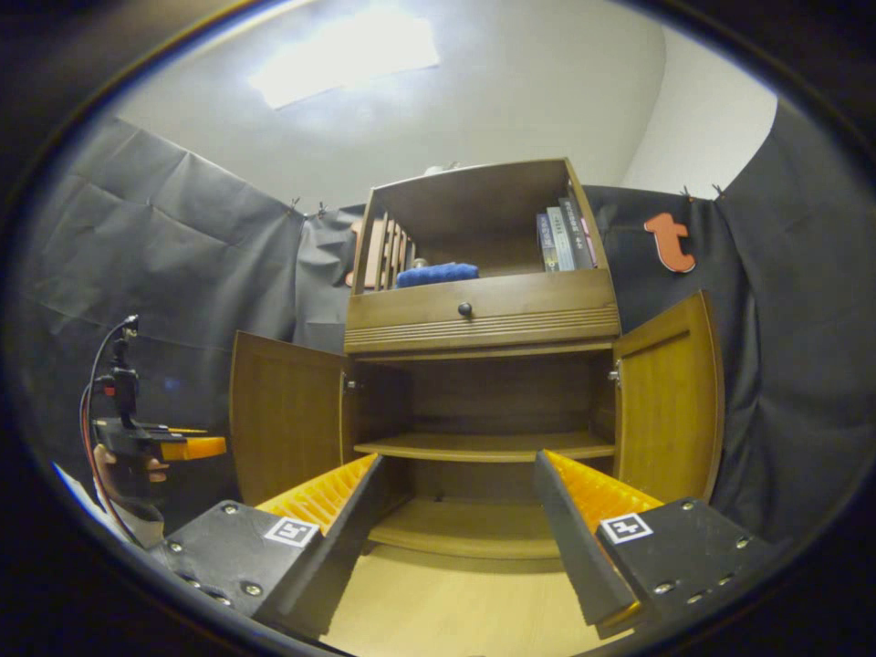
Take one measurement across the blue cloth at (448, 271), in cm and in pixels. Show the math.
True size ≈ 18.8 cm
Opposite edges: (396, 279), (477, 268)
Size in pixels = √((477 − 396)² + (279 − 268)²) = 82 px
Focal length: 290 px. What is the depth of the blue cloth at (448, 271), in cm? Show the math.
Distance from the camera = focal length × true size ÷ size in pixels = 290 × 18.8 ÷ 82 = 66.5 cm
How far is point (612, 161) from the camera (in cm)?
202.9
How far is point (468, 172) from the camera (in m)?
0.755
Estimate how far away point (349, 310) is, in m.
0.631
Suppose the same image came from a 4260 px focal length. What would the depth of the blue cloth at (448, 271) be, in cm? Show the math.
Distance from the camera = focal length × true size ÷ size in pixels = 4260 × 18.8 ÷ 82 = 976.7 cm
